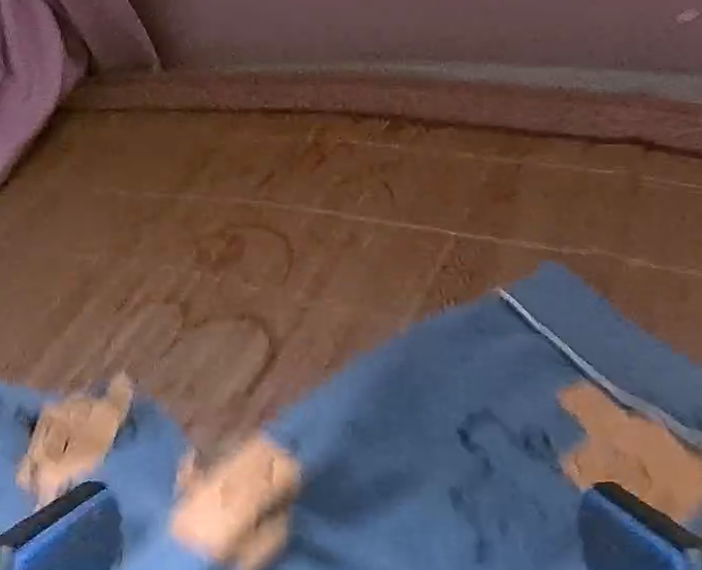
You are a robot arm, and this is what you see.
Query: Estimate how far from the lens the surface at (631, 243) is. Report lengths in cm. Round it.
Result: 37 cm.
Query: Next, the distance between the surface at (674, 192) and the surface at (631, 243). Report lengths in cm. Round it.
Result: 5 cm.
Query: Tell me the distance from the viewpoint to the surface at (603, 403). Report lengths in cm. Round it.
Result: 30 cm.
